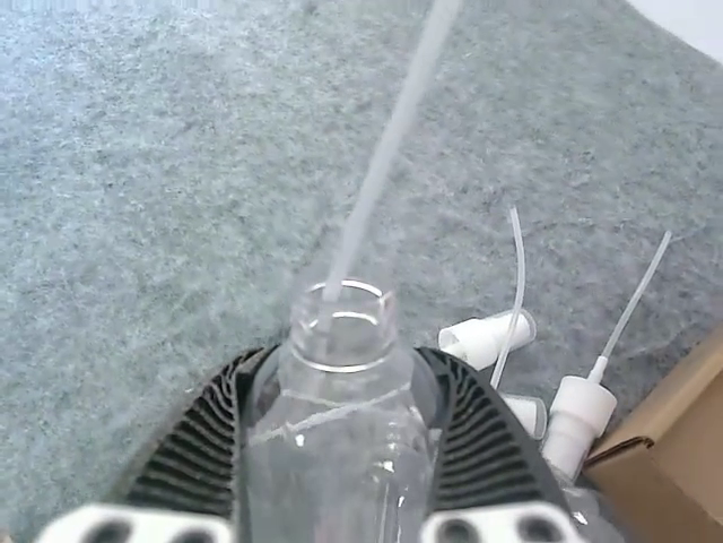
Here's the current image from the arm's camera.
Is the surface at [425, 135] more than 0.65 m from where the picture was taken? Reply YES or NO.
NO
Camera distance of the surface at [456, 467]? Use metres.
0.090 m
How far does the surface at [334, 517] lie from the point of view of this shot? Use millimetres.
107 mm
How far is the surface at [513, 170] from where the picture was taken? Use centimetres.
31.8 cm
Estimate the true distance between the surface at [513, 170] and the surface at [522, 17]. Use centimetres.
15.1 cm
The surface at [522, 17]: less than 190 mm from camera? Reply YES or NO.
NO
